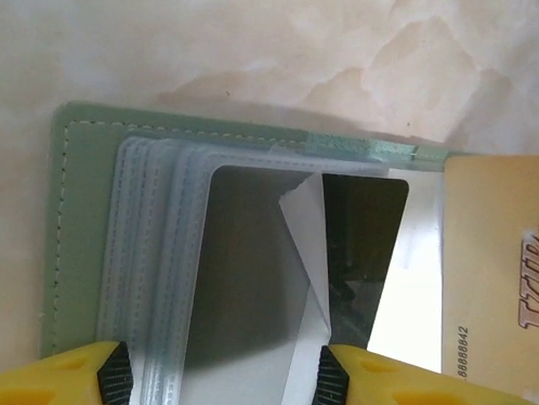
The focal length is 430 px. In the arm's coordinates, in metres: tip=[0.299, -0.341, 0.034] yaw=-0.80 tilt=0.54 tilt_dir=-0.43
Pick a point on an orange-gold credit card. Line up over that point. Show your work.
Orange-gold credit card: at (508, 236)
Going straight down, the gripper lands at: (211, 348)
Offset right in the image ≈ 0.090 m
Offset up in the image ≈ 0.017 m
Image right, in the arm's axes = (cos(yaw), sin(yaw)) = (cos(-0.80), sin(-0.80)) = (0.697, -0.717)
Image up, in the arm's axes = (-sin(yaw), cos(yaw)) = (0.717, 0.697)
Move = offset right × image right + offset up × image up = 0.090 × (0.697, -0.717) + 0.017 × (0.717, 0.697) = (0.075, -0.053) m
Goal = tip + move = (0.299, -0.341) + (0.075, -0.053) = (0.374, -0.394) m
Distance to move = √(0.075² + (-0.053)²) = 0.092 m
Lined up already (within 0.02 m)? 0.092 ≥ 0.02, so no
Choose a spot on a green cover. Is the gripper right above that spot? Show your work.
Green cover: at (88, 133)
Going straight down, the gripper lands at: (211, 348)
Offset right in the image ≈ -0.022 m
Offset up in the image ≈ 0.049 m
Image right, in the arm's axes = (cos(yaw), sin(yaw)) = (cos(-0.80), sin(-0.80)) = (0.697, -0.717)
Image up, in the arm's axes = (-sin(yaw), cos(yaw)) = (0.717, 0.697)
Move = offset right × image right + offset up × image up = -0.022 × (0.697, -0.717) + 0.049 × (0.717, 0.697) = (0.020, 0.050) m
Goal = tip + move = (0.299, -0.341) + (0.020, 0.050) = (0.319, -0.291) m
Distance to move = √(0.020² + 0.050²) = 0.054 m
Lined up (within 0.02 m)? 0.054 ≥ 0.02, so no
